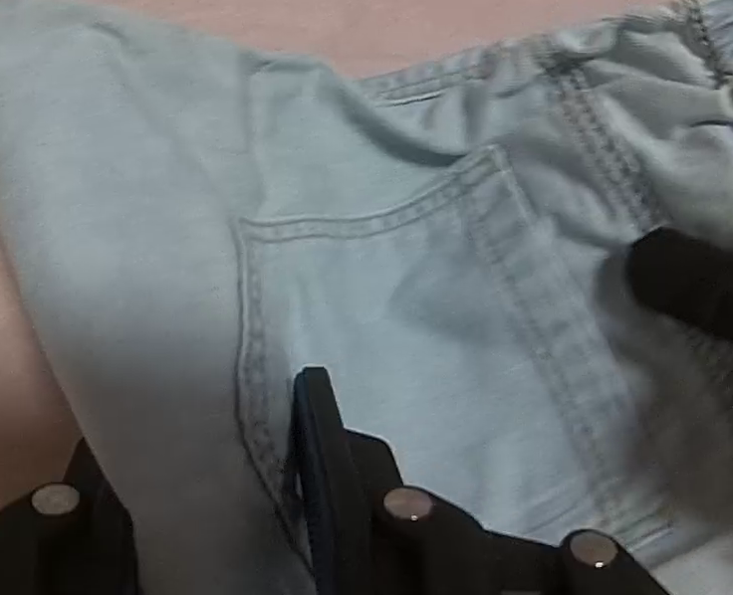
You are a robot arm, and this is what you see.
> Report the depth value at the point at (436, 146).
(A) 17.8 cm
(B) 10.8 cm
A
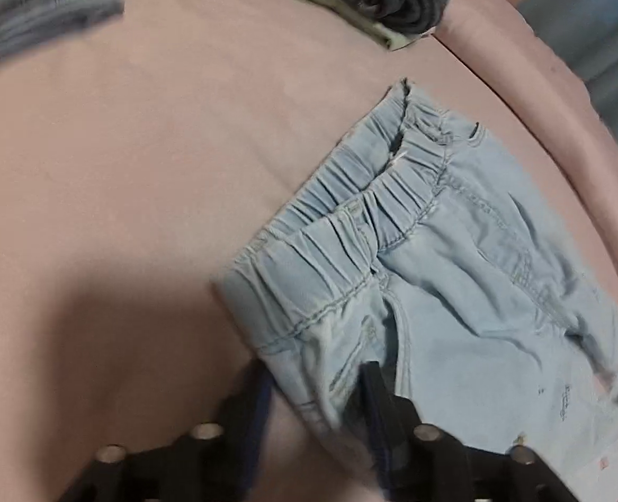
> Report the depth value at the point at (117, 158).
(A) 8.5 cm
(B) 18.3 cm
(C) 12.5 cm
C
